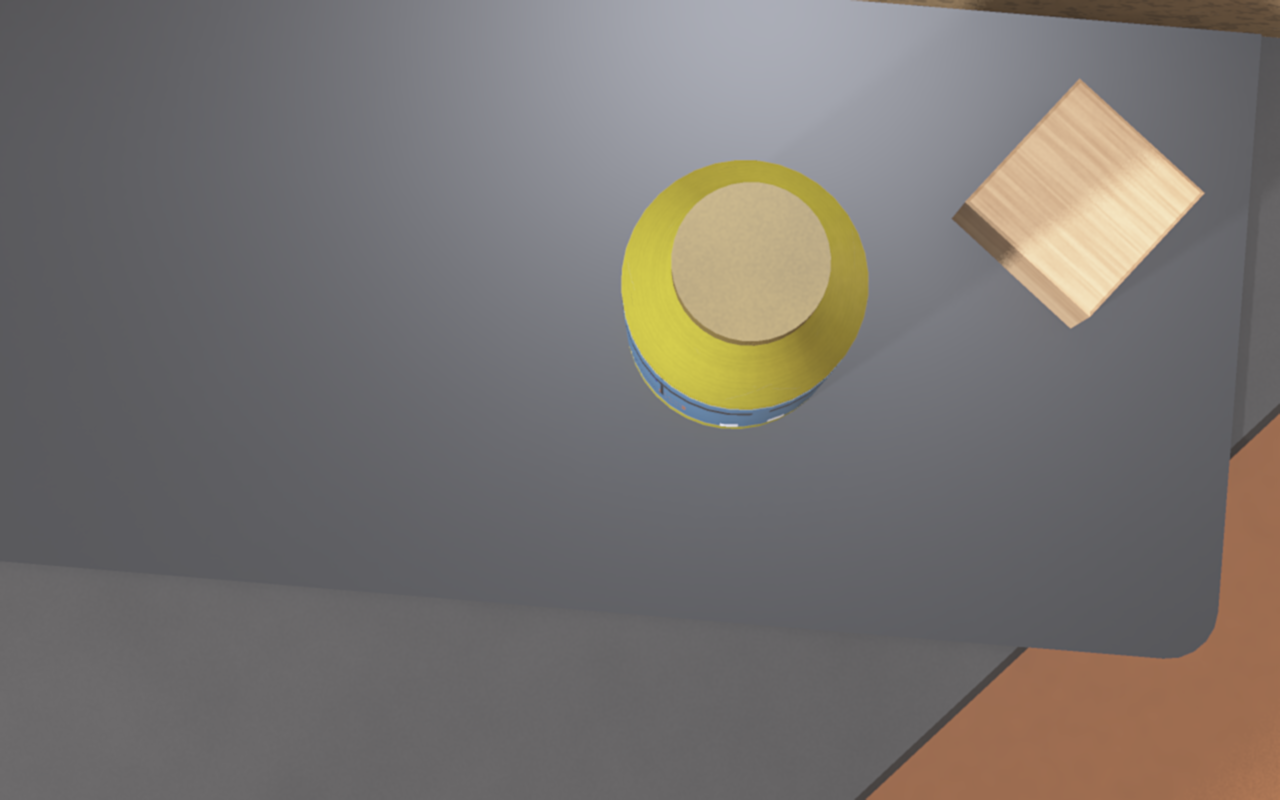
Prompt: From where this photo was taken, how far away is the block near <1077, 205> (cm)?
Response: 76cm

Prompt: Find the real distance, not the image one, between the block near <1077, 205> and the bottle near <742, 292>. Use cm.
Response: 14cm

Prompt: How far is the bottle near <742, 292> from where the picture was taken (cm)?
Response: 64cm

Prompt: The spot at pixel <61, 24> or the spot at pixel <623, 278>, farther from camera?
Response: the spot at pixel <61, 24>

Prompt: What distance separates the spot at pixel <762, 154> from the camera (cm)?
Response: 80cm

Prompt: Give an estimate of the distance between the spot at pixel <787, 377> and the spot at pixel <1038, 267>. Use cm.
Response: 10cm

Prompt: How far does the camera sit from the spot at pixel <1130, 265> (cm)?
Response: 76cm

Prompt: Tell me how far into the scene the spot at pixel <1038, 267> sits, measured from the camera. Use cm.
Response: 76cm

